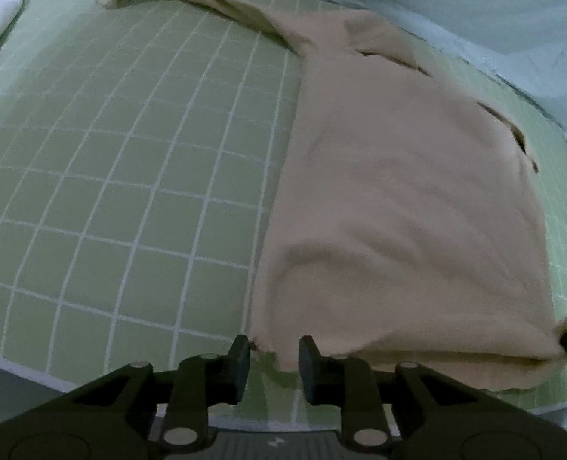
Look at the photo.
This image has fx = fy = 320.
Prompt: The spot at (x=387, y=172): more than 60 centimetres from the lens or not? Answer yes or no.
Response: No

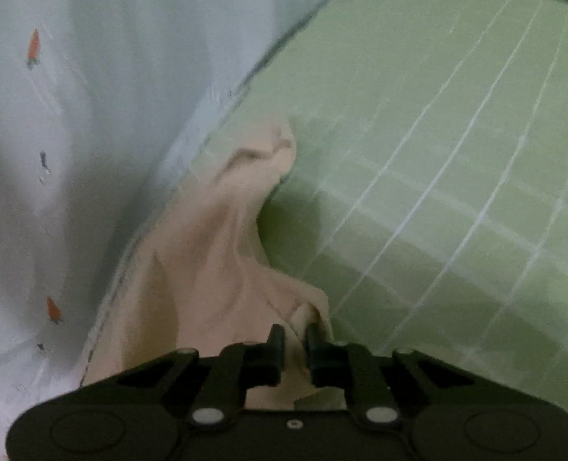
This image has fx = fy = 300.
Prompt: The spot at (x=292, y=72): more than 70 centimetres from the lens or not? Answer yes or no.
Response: No

